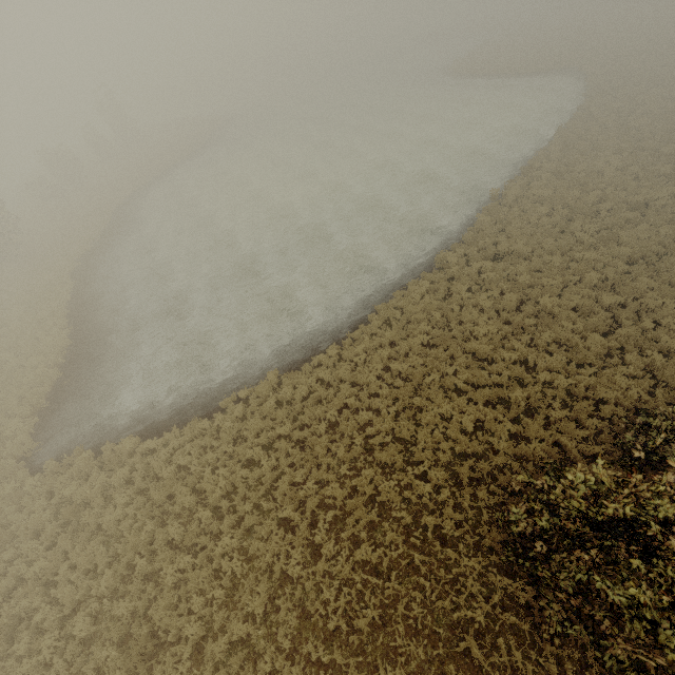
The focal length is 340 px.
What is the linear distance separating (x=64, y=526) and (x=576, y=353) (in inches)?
773

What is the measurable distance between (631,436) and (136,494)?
16.0 m

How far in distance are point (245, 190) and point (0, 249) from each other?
20.2 meters

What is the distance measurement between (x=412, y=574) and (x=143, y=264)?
2576 cm

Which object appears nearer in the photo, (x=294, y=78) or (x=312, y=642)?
(x=312, y=642)

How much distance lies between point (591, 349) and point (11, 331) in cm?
3105

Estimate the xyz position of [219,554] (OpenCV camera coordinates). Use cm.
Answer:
(-359, 662, 1030)

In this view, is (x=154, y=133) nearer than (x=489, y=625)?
No

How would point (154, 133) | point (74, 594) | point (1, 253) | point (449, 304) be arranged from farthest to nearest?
1. point (154, 133)
2. point (1, 253)
3. point (449, 304)
4. point (74, 594)

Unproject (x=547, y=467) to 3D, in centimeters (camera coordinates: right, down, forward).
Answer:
(512, 317, 822)

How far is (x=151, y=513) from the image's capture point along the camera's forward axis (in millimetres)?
11406

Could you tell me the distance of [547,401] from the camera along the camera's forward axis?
38.3ft

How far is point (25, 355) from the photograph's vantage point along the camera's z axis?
19188 mm

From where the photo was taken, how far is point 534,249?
56.0 ft

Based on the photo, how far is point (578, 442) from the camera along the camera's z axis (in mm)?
10586

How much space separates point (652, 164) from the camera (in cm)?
2036

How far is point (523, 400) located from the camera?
11.4 metres

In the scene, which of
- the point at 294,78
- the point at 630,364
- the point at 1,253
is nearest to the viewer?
the point at 630,364

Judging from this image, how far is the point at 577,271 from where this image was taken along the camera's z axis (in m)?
15.1

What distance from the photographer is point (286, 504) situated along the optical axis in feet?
36.0

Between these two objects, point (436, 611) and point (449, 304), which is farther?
point (449, 304)
